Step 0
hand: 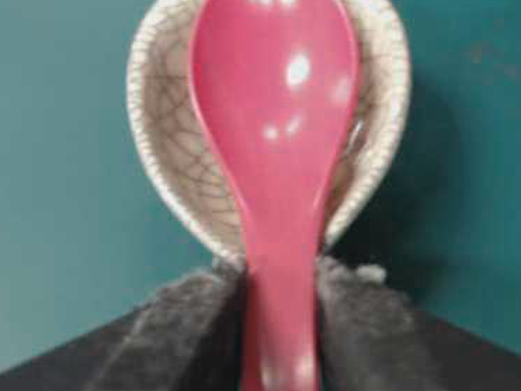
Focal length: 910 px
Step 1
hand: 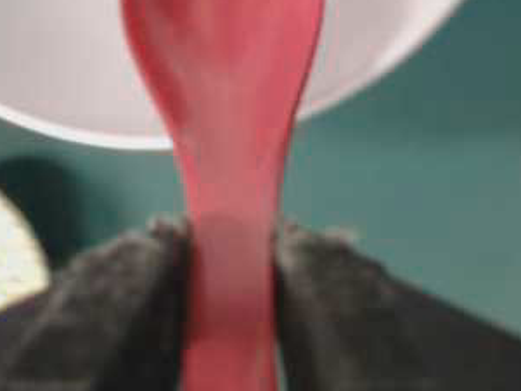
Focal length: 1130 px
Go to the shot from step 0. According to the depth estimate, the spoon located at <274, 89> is 0.19 meters from the camera.
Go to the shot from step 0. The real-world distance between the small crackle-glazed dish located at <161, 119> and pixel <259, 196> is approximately 0.03 meters.
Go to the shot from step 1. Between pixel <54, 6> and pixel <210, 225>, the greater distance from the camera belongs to pixel <54, 6>.
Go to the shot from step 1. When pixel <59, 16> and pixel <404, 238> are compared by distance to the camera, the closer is pixel <59, 16>.
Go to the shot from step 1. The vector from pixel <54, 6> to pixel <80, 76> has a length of 0.02 meters.
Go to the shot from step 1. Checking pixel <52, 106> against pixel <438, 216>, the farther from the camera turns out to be pixel <438, 216>.
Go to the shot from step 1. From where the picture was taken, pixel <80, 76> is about 0.23 meters away.
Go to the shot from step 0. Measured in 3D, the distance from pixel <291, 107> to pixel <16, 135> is 0.08 meters.
